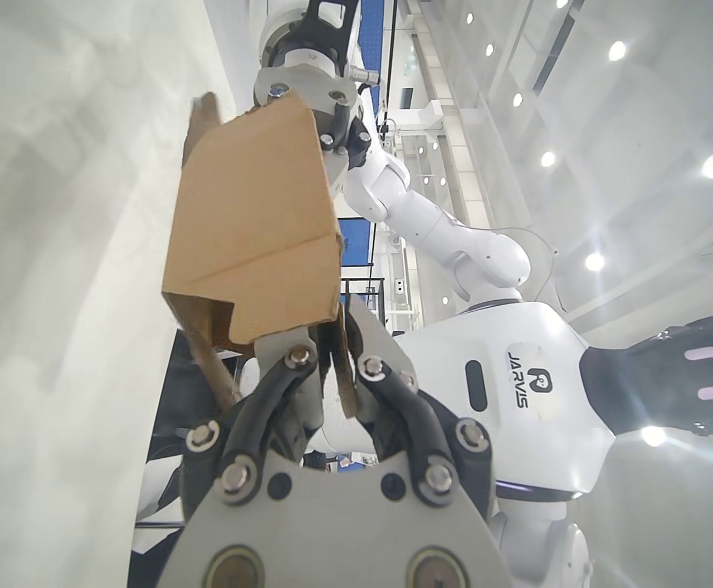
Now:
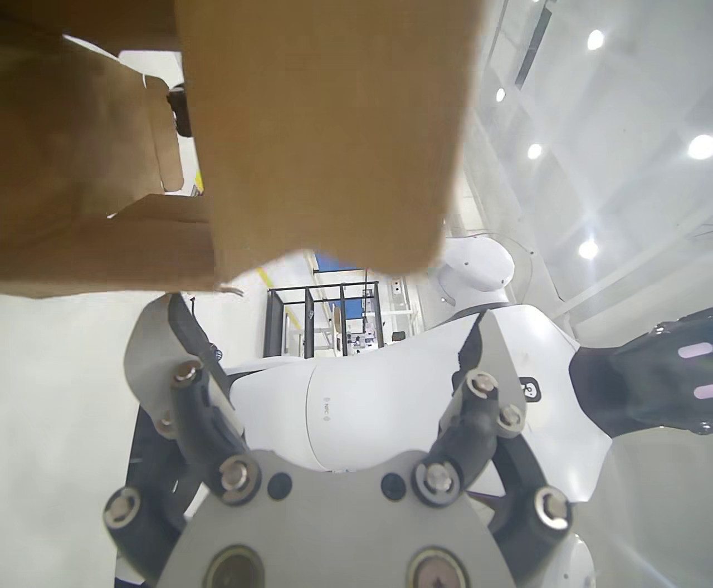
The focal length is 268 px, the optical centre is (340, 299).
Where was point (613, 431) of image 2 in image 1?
[617, 428]
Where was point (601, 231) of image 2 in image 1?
[609, 244]
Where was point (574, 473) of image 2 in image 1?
[577, 465]
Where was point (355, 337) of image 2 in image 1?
hidden
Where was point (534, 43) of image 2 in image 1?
[555, 50]
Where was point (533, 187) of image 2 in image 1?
[545, 195]
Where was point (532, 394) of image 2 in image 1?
[544, 385]
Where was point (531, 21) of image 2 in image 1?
[554, 28]
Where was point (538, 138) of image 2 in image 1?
[553, 146]
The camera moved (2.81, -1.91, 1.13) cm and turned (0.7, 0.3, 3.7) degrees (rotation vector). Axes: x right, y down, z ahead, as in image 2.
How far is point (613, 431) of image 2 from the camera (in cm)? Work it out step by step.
Same point in image 1: (617, 428)
Lens distortion: too large to triangulate
Depth ≈ 35.1 cm
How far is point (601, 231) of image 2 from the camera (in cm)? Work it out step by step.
Same point in image 1: (609, 244)
Lens distortion: too large to triangulate
Depth ≈ 324.8 cm
